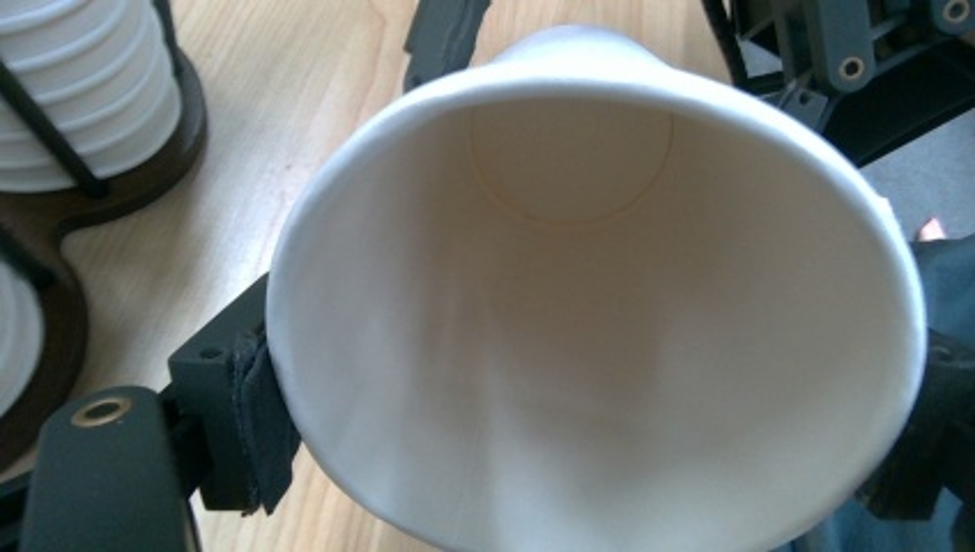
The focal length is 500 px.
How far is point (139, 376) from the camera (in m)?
0.18
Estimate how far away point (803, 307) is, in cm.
6.5
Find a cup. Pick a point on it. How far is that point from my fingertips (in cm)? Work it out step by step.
Where the fingertips would meet: at (530, 309), depth ≈ 11.4 cm
Cup: at (596, 316), depth ≈ 9.7 cm
Forward = object depth − fingertip depth = 9.7 − 11.4 = -1.7 cm
Right of the fingertips ≈ 1.2 cm
Down from the fingertips ≈ 0.0 cm
Total distance = √(forward² + right² + down²) = √((-1.7)² + 1.2² + 0.0²) = 2.1 cm
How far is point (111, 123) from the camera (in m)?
0.17
